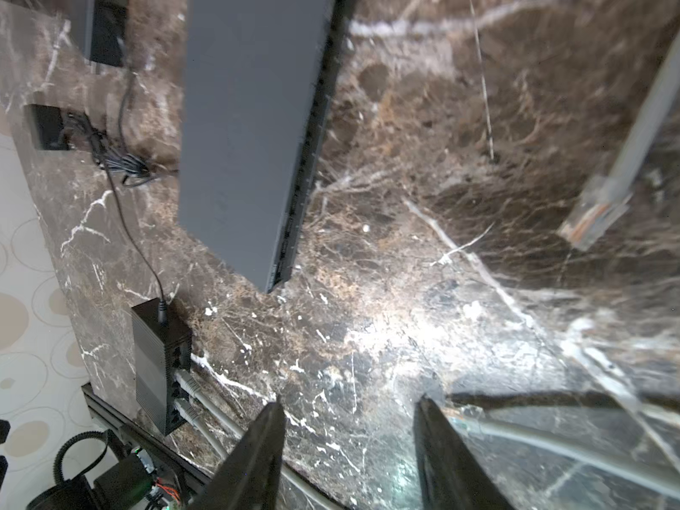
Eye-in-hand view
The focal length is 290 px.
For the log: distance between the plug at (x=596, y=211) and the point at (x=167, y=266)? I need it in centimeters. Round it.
34 centimeters

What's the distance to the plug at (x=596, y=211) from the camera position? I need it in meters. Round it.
0.09 meters

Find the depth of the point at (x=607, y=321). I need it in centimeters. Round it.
11 centimeters

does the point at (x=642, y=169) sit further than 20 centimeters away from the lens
no

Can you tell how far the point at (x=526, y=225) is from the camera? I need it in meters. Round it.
0.12 meters

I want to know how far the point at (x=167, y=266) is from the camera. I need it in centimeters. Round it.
30 centimeters

